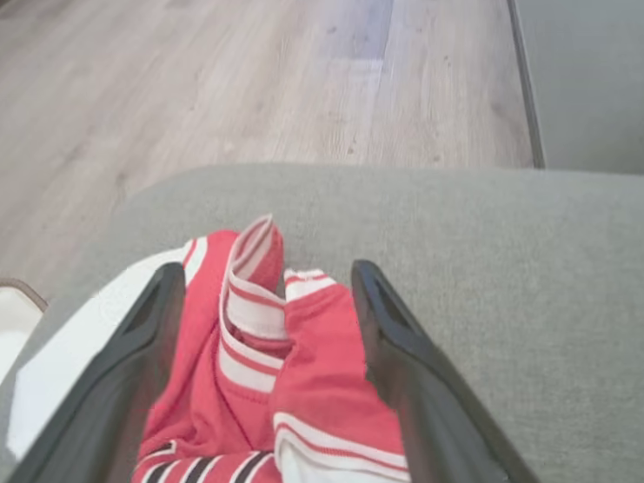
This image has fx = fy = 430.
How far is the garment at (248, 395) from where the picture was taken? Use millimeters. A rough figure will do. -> 178
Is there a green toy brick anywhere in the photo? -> No, there is no green toy brick in the photo.
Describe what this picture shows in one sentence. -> A crumpled red and white garment with some striped parts lies on a grey surface between two dark gripper fingers, with a wood-look floor beyond.
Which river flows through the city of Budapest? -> The Danube flows through Budapest.
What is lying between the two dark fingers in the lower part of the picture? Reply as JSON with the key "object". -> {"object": "red and white garment"}
